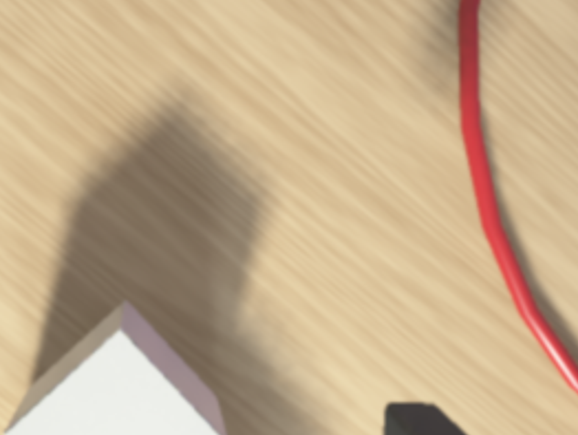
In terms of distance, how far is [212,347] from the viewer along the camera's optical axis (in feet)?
0.591

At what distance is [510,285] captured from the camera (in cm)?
18.8

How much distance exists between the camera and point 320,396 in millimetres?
185

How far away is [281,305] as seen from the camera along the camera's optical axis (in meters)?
0.182

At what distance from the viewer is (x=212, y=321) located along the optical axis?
180 millimetres

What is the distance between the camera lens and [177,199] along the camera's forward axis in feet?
0.579

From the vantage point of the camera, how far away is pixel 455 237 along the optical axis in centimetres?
18.8

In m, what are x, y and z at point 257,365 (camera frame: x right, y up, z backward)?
(-0.008, -0.035, -0.182)

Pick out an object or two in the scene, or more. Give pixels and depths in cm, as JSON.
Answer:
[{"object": "block", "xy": [118, 425], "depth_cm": 14.7}]

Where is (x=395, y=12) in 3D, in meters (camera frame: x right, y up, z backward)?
(0.023, 0.046, -0.182)

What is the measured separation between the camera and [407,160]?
185 mm
